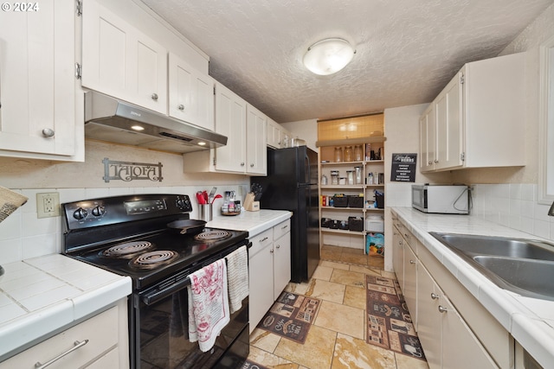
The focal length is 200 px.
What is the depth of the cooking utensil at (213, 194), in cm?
195.7
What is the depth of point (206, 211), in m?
1.88
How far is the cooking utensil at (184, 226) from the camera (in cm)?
143.6
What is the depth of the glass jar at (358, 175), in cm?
338.9
